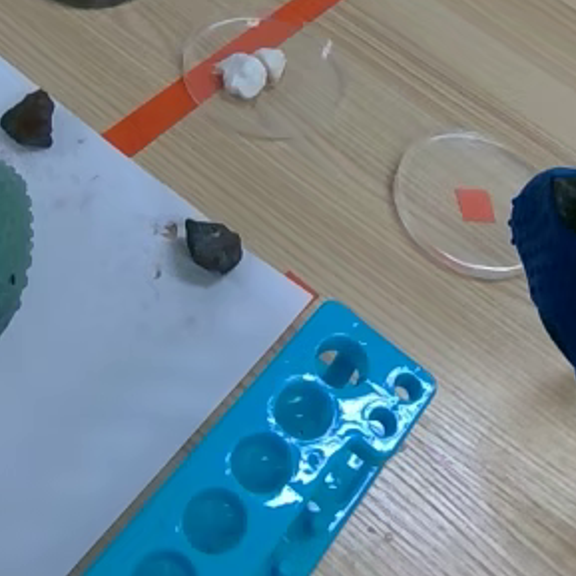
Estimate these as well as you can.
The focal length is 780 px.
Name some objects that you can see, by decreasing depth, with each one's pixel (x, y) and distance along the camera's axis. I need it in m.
- clear petri dish: [313, 86]; 0.446 m
- white rock: [274, 60]; 0.440 m
- clear petri dish: [453, 192]; 0.423 m
- white rock: [244, 76]; 0.422 m
- dark rock: [28, 122]; 0.366 m
- dark rock: [214, 248]; 0.350 m

